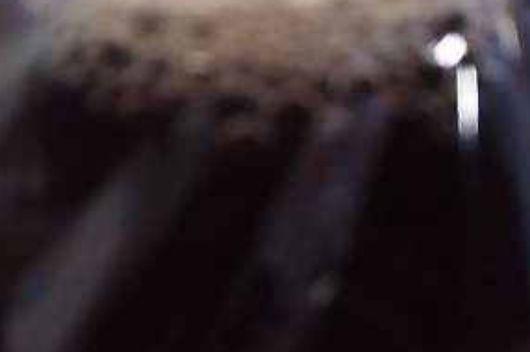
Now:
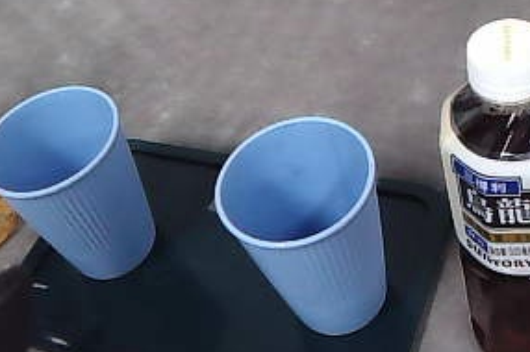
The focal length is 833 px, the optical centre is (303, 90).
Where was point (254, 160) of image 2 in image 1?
out of view
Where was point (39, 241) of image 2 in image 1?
out of view
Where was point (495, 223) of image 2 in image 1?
out of view
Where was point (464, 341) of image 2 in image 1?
out of view
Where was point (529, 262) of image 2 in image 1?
out of view
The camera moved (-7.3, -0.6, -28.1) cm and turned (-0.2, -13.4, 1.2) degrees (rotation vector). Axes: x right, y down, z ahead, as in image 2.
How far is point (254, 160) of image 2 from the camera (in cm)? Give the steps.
Match in image 1: out of view, so can't triangulate
Depth by eye ≈ 45.0 cm
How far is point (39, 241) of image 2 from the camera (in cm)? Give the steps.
Match in image 1: out of view, so can't triangulate
Depth by eye ≈ 56.3 cm
